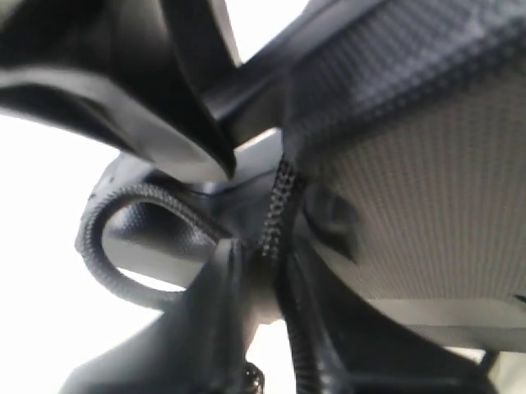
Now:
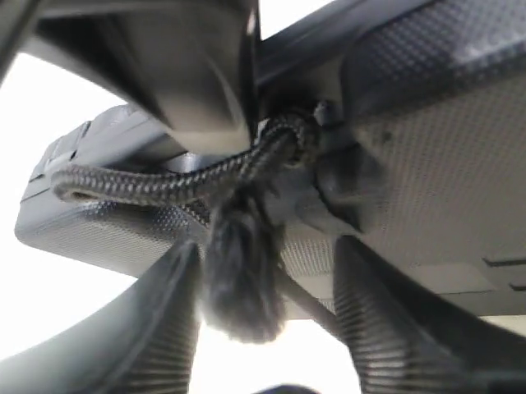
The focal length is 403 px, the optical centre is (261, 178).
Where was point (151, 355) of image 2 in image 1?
on the gripper
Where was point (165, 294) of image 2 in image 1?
on the gripper
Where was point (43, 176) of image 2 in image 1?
[95, 196]
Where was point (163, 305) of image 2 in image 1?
on the gripper
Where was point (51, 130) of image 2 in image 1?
hidden
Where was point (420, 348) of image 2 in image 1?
on the gripper
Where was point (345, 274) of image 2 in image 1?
on the gripper
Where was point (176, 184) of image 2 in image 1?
moved
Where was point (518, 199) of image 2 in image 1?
[516, 234]
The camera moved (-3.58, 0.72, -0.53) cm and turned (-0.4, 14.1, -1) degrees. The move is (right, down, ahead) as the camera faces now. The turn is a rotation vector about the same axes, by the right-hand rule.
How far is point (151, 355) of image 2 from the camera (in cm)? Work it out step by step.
In image 1: it moves with the camera, so can't triangulate
Depth ≈ 7.9 cm
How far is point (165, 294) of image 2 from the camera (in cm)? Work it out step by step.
In image 1: it moves with the camera, so can't triangulate
Depth ≈ 9.0 cm
